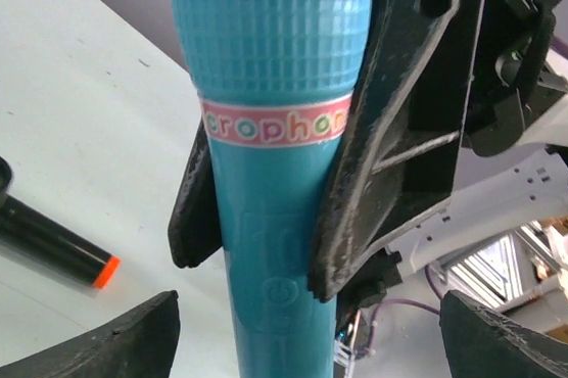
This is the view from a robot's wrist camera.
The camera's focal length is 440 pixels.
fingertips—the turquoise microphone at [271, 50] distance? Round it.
approximately 3in
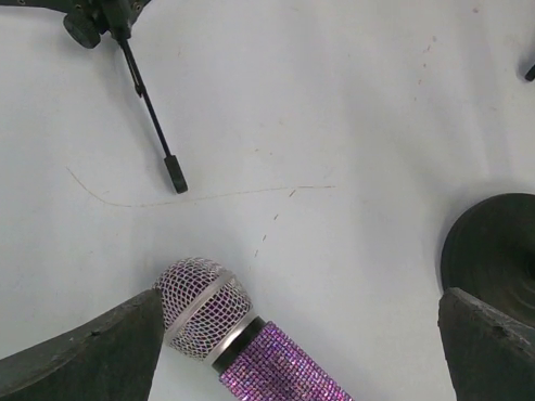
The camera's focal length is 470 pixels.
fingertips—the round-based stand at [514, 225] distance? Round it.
approximately 8in
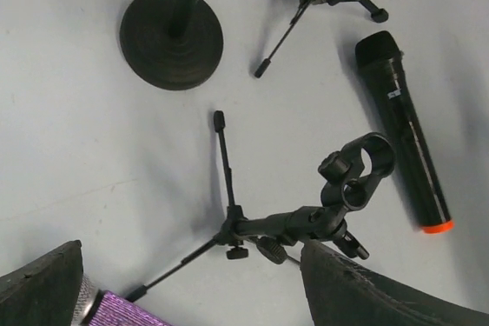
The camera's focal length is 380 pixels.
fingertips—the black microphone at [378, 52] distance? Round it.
approximately 15in
